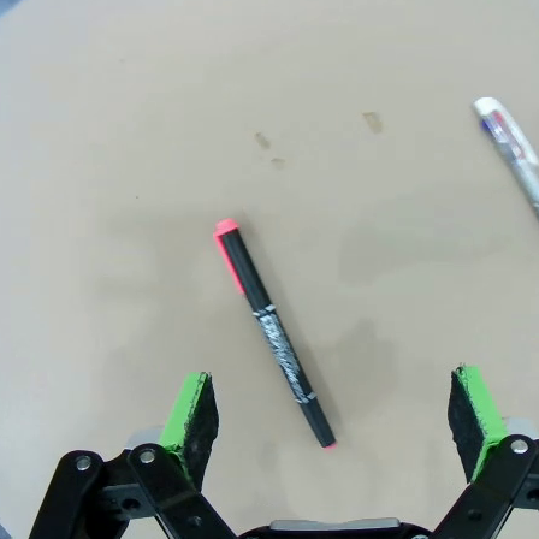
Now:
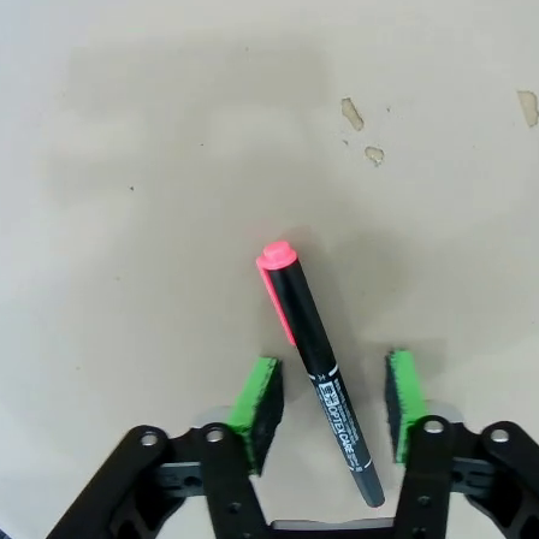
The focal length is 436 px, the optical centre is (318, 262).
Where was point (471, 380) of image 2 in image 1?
[379, 320]
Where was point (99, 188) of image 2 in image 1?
[116, 199]
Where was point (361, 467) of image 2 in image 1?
[306, 398]
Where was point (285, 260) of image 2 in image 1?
[229, 227]
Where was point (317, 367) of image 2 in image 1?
[258, 305]
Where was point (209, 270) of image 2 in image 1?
[185, 246]
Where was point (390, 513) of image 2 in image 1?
[347, 461]
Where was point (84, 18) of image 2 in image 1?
[108, 99]
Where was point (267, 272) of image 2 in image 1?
[220, 237]
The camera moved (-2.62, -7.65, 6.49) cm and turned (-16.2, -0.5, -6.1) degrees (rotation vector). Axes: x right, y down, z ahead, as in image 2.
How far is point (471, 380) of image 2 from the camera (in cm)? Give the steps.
Same point in image 1: (379, 320)
Lens distortion: too large to triangulate
Depth ≈ 16.0 cm
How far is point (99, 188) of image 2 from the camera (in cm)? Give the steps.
Same point in image 1: (116, 199)
Lens distortion: too large to triangulate
Depth ≈ 12.6 cm
